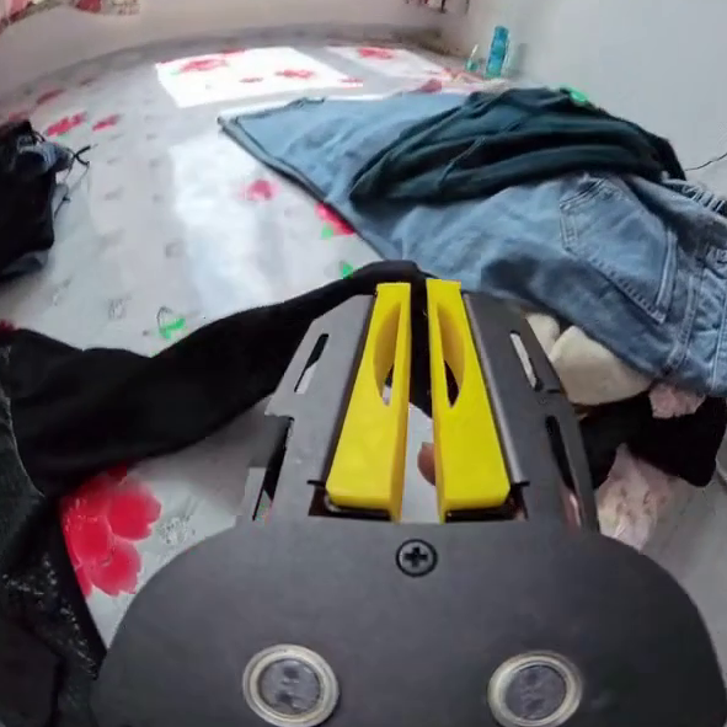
Operator: I'm trying to figure out if the spot at pixel x=640, y=26 or the spot at pixel x=679, y=378 is closer to the camera. Which?
Robot: The spot at pixel x=679, y=378
Operator: I'm trying to figure out if the spot at pixel x=674, y=513 or the spot at pixel x=397, y=84 is closer to the camera. Which?
Robot: The spot at pixel x=674, y=513
Operator: Report the depth value at the spot at pixel x=663, y=178.
Robot: 33.6cm
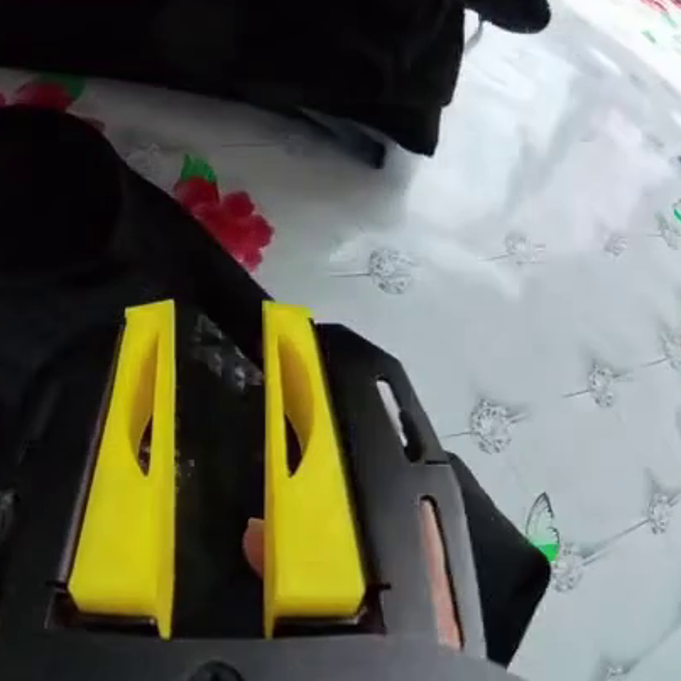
Operator: I'm trying to figure out if the spot at pixel x=249, y=117 or the spot at pixel x=203, y=58 is closer to the camera. Which?
Robot: The spot at pixel x=203, y=58
Operator: I'm trying to figure out if the spot at pixel x=161, y=220 or the spot at pixel x=533, y=289 is closer to the camera. Which?
Robot: The spot at pixel x=161, y=220
Operator: Report the depth value at the spot at pixel x=588, y=460.
Robot: 39.6cm
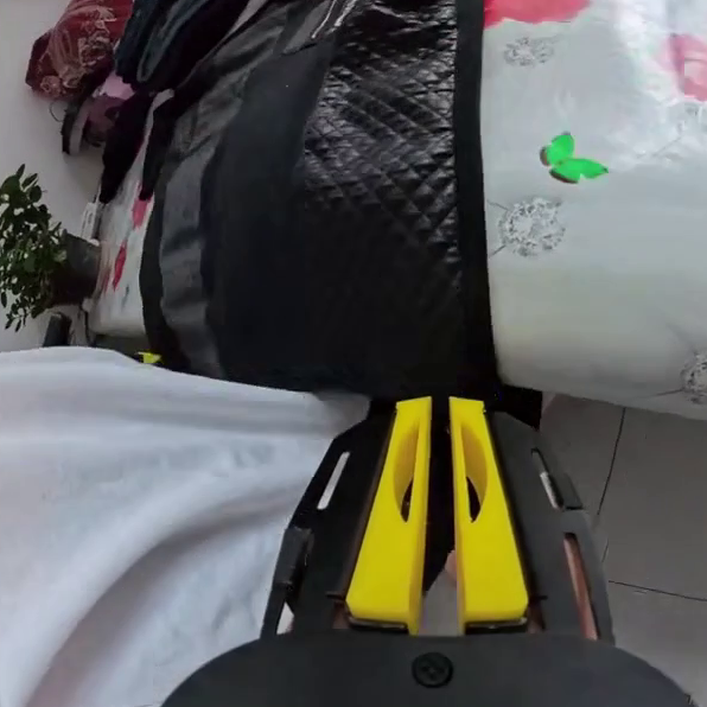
Operator: I'm trying to figure out if the spot at pixel x=677, y=320 or the spot at pixel x=632, y=395 is closer to the camera. Which?
Robot: The spot at pixel x=677, y=320
Operator: Report the depth value at the spot at pixel x=610, y=392.
Robot: 17.3cm
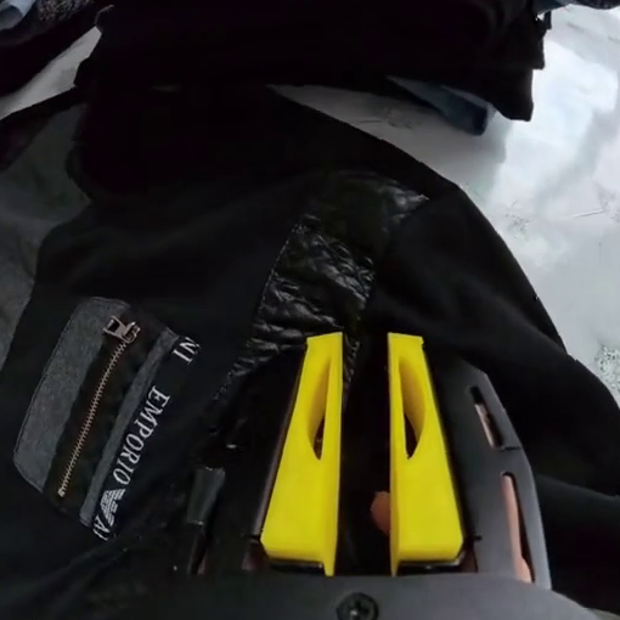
Operator: I'm trying to figure out if the spot at pixel x=261, y=608 or the spot at pixel x=123, y=394 is closer to the camera. Which?
Robot: The spot at pixel x=261, y=608
Operator: Report the depth value at the spot at pixel x=591, y=158.
Robot: 26.4cm
